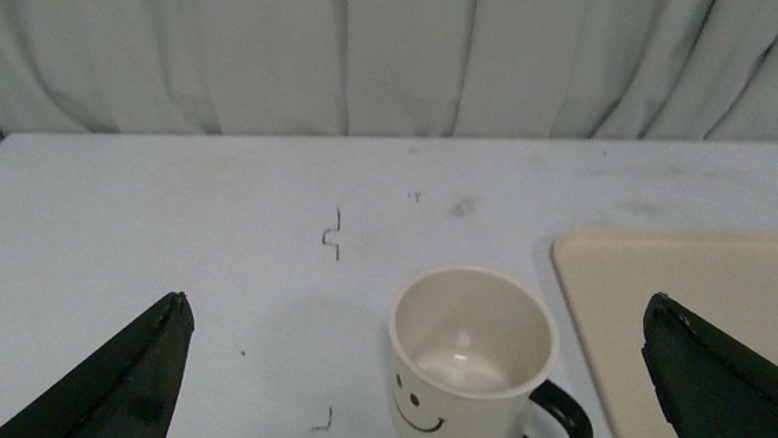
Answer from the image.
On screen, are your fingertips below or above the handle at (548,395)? Above.
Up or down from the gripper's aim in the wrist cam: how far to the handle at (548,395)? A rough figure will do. 173 mm down.
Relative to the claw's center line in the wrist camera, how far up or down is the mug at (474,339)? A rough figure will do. 213 mm down.
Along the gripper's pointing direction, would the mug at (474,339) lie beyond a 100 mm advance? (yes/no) Yes.
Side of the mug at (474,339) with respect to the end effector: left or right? Right.
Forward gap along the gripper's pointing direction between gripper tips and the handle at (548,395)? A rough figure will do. About 117 mm.
